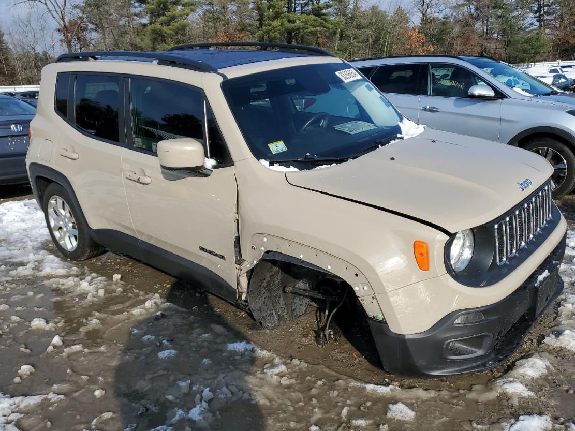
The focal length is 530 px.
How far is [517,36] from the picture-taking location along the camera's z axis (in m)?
56.3

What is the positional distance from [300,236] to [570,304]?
7.93 feet

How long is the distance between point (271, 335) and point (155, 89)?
1.99 metres

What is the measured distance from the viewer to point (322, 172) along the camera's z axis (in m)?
3.15

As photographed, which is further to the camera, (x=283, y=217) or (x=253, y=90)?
(x=253, y=90)

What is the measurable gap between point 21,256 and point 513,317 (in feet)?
16.2

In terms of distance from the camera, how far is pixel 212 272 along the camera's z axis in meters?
3.66

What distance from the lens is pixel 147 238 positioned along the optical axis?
13.7ft

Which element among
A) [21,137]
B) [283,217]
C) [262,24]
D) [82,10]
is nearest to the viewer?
[283,217]

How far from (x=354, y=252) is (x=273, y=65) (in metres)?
1.81

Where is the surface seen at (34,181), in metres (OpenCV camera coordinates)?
(-2.56, -0.34, 5.37)

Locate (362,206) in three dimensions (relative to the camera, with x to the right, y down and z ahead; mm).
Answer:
(398, -47, 2774)

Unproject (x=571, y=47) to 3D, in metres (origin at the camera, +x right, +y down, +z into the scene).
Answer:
(34.05, -20.19, 62.16)

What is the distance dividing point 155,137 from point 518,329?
2.78 metres

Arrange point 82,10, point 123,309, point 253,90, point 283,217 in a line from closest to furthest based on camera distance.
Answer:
1. point 283,217
2. point 253,90
3. point 123,309
4. point 82,10

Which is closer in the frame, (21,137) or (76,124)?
(76,124)

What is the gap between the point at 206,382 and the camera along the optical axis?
10.8ft

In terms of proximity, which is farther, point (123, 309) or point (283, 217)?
point (123, 309)

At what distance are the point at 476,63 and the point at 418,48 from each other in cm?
5034

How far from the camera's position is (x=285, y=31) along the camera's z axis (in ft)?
150

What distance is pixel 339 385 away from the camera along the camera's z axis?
319 cm

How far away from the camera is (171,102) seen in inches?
148

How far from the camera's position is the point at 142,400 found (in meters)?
3.17
